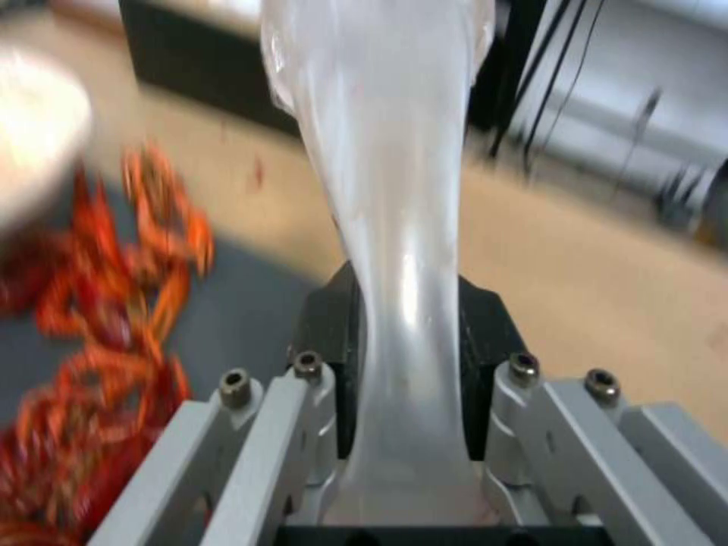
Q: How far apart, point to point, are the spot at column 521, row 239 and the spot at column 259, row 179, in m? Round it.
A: 0.26 metres.
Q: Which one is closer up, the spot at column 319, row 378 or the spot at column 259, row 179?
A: The spot at column 319, row 378.
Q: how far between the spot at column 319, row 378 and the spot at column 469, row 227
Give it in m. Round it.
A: 0.30 metres.
